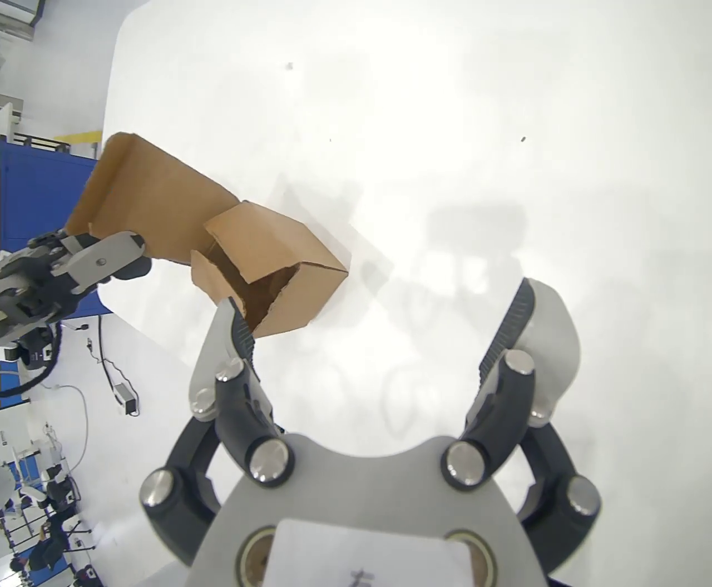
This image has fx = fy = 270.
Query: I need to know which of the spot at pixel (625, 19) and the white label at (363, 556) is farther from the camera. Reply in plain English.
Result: Looks like the spot at pixel (625, 19).
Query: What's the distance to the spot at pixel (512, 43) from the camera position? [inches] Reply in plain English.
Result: The camera is 7.6 in from the spot at pixel (512, 43).
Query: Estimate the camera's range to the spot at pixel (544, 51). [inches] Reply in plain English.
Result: Close to 7.3 in.
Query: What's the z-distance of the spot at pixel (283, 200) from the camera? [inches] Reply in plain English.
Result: It's roughly 11.7 in from the lens.
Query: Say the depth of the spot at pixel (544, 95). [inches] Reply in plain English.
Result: I'd say 7.4 in.
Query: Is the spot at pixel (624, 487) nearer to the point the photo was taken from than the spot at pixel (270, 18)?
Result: Yes.
